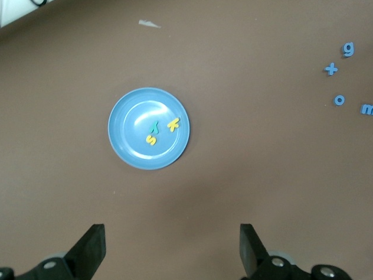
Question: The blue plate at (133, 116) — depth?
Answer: Around 57 centimeters

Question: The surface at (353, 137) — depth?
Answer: Around 59 centimeters

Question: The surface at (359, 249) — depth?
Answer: Around 61 centimeters

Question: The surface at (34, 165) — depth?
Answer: Around 58 centimeters

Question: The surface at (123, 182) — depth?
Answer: Around 59 centimeters

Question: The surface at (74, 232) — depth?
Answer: Around 60 centimeters

